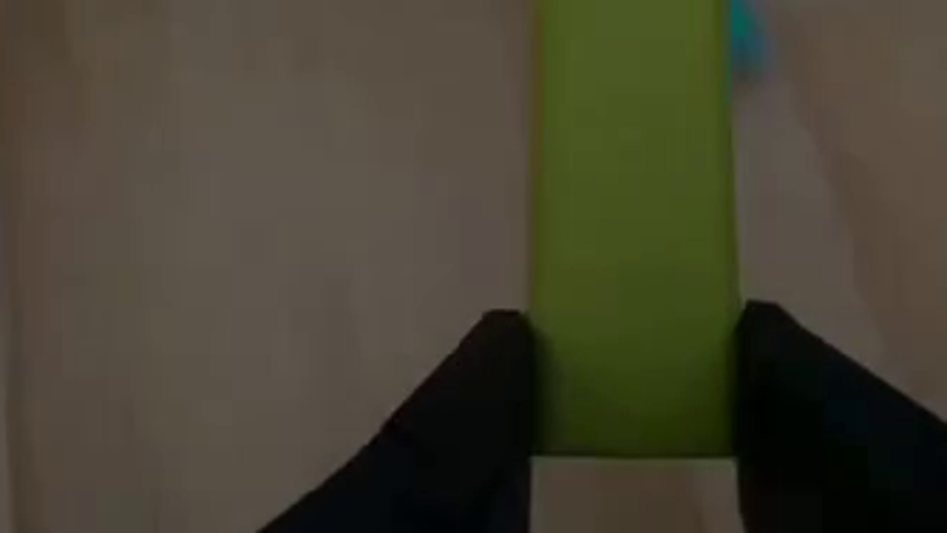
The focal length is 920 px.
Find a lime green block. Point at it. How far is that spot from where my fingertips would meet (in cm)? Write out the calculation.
Where the fingertips would meet: pixel (641, 353), depth ≈ 11.0 cm
Lime green block: pixel (636, 259), depth ≈ 10.3 cm
Ahead = object depth − fingertip depth = 10.3 − 11.0 = -0.7 cm
Right of the fingertips ≈ -0.1 cm
Down from the fingertips ≈ -1.2 cm
Distance = √(ahead² + right² + down²) = √((-0.7)² + (-0.1)² + (-1.2)²) = 1.4 cm
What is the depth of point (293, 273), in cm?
19.8
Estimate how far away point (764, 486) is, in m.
0.089
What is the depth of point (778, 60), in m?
0.208
